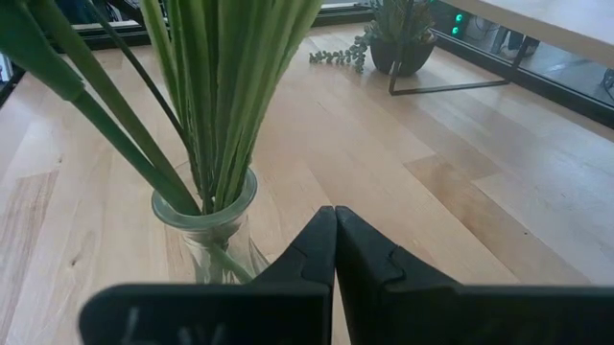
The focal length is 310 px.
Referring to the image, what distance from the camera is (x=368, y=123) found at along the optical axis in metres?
0.386

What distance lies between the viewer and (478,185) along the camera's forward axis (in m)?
0.299

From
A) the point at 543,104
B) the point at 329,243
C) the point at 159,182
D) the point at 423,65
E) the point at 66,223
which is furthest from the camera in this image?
the point at 423,65

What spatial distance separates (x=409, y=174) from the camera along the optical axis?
310 mm

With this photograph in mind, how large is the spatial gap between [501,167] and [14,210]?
45.8 centimetres

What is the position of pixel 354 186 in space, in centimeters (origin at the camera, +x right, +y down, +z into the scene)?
(4.6, 1.6, 29.7)

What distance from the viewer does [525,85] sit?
0.467 metres

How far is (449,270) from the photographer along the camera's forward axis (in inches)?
8.94

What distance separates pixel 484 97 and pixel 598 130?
0.439 feet

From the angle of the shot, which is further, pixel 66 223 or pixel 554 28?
pixel 66 223

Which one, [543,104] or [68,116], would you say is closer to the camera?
[68,116]

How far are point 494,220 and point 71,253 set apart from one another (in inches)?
13.40

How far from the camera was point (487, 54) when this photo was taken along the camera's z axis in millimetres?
525

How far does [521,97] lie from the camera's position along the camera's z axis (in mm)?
445

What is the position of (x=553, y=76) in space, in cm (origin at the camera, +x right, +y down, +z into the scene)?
(36.2, -13.7, 45.3)

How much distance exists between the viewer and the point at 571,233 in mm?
256

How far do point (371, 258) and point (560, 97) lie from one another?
512mm
